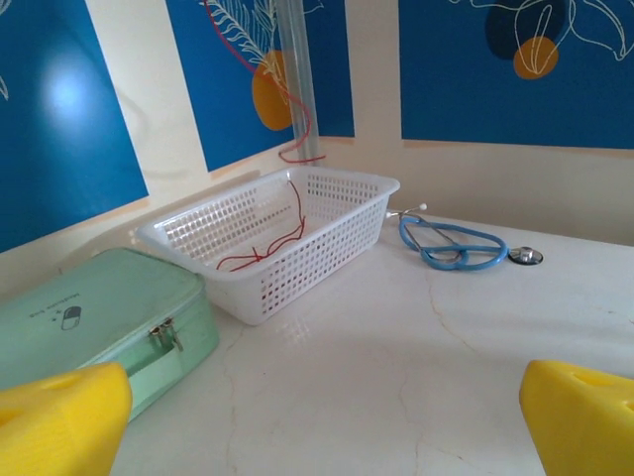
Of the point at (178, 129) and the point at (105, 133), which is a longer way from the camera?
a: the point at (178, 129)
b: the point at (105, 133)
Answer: a
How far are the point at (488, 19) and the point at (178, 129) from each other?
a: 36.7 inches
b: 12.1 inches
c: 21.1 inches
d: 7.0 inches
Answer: c
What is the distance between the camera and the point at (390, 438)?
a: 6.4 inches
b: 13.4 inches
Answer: b
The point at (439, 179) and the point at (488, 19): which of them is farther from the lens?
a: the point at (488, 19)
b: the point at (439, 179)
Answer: b
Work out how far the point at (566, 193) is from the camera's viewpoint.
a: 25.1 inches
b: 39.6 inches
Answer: a
